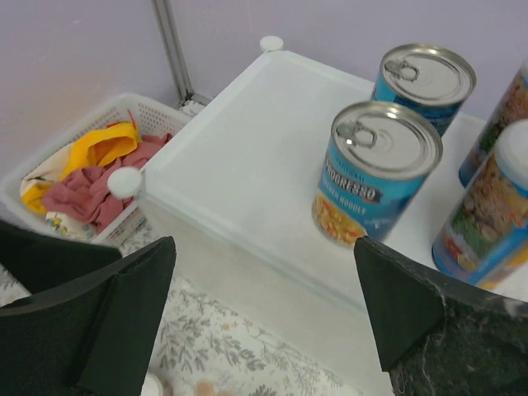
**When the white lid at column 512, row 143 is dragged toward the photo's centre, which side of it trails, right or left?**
Right

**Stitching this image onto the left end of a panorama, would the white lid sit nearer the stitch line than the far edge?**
Yes

